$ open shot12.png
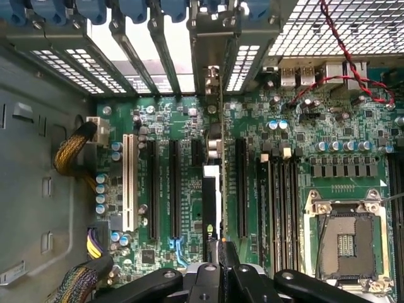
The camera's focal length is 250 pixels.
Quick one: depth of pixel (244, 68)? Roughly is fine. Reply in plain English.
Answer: About 17 centimetres.
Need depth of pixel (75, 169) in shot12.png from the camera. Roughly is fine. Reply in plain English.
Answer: The depth is 20 centimetres.
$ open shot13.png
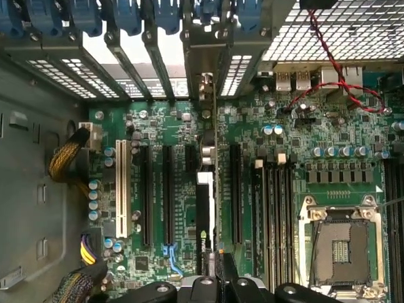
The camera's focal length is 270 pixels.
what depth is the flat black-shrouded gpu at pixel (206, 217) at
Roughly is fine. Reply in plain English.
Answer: Depth: 18 centimetres.
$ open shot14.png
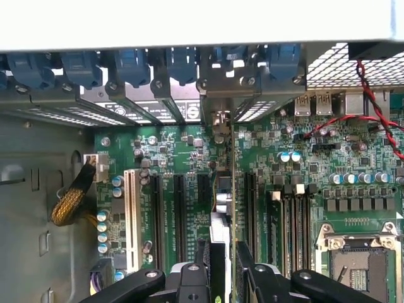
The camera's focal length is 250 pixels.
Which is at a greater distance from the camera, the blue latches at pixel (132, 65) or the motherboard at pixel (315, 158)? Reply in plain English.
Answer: The motherboard is farther.
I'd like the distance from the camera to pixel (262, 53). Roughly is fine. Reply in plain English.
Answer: The depth is 10 centimetres.
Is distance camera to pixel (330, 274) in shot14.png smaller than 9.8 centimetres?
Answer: No.
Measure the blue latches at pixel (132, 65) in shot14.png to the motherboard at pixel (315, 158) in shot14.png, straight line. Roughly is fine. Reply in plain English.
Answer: I'd say 18 centimetres.
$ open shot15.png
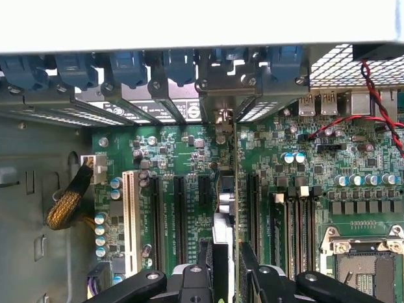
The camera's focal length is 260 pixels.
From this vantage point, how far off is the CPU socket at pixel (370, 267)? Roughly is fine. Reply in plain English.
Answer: About 21 centimetres.
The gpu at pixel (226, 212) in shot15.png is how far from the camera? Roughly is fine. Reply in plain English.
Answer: Approximately 16 centimetres.
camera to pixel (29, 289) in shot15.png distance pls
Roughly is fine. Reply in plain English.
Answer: About 15 centimetres from the camera.
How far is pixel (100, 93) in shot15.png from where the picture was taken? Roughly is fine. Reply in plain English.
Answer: Close to 12 centimetres.
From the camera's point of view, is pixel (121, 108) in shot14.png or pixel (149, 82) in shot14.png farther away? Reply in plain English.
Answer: Pixel (121, 108) in shot14.png is farther.
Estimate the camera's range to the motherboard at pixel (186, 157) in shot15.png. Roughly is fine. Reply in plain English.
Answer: About 22 centimetres.
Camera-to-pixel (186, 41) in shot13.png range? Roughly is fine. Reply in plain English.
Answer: Depth: 14 centimetres.
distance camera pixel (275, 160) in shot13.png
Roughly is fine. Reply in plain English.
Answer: Its depth is about 24 centimetres.
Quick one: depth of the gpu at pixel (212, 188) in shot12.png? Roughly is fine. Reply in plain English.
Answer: 16 centimetres or so.
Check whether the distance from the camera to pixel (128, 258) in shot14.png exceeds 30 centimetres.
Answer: No.
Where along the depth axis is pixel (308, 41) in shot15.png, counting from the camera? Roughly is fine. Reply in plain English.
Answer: I'd estimate 7 centimetres.
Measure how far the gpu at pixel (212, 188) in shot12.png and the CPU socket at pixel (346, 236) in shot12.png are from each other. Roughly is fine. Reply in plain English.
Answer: About 15 centimetres apart.
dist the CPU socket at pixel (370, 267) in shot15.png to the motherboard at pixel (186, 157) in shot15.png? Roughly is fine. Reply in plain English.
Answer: Roughly 18 centimetres.
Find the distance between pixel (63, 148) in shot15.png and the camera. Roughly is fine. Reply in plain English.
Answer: Pixel (63, 148) in shot15.png sits about 19 centimetres away.
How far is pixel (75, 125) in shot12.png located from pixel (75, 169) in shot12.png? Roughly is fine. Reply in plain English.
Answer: It's about 4 centimetres.
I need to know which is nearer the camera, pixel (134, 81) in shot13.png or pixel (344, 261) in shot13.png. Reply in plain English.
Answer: Pretty sure it's pixel (134, 81) in shot13.png.
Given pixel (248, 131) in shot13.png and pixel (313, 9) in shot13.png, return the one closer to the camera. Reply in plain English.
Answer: Pixel (313, 9) in shot13.png, it seems.
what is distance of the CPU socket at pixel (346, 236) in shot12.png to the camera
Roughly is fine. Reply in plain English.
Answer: About 23 centimetres from the camera.
